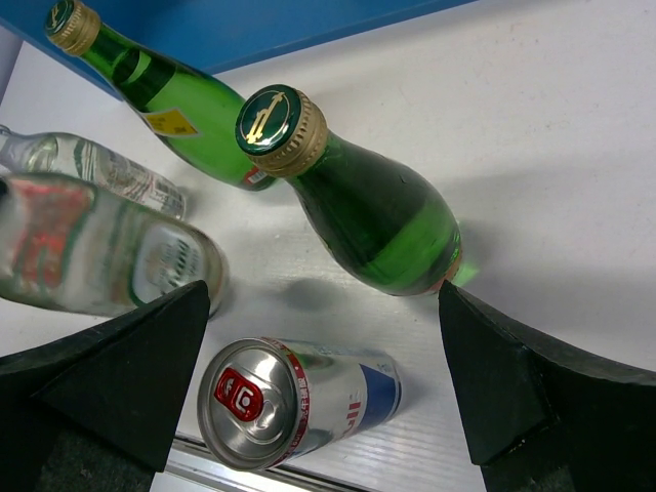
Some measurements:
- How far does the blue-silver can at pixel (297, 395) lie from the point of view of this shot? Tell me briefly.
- The blue-silver can at pixel (297, 395) sits about 15.7 centimetres away.
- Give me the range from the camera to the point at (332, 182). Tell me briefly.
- 14.6 centimetres.
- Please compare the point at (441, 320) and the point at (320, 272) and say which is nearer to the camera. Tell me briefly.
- the point at (441, 320)
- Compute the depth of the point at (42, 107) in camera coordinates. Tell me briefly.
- About 61.2 centimetres from the camera.
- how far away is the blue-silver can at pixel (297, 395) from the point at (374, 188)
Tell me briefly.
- approx 8.7 centimetres
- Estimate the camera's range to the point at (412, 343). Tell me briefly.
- I'd estimate 27.2 centimetres.
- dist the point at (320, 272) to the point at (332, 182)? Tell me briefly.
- Around 17.8 centimetres.
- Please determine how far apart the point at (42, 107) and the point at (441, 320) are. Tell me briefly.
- Around 71.7 centimetres.
